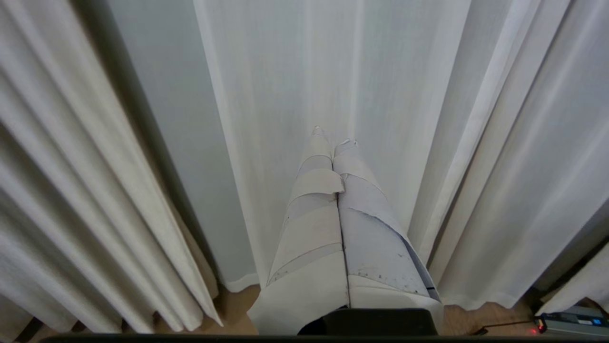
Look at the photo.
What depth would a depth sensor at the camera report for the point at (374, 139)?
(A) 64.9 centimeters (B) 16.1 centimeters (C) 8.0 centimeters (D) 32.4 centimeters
A
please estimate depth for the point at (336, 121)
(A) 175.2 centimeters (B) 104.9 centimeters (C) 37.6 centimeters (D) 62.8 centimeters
D
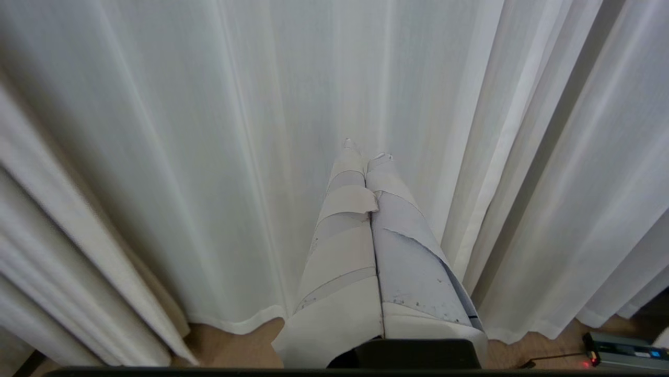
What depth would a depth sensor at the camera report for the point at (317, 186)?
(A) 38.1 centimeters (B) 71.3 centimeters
B
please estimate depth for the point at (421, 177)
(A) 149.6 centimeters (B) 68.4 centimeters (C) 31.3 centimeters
B
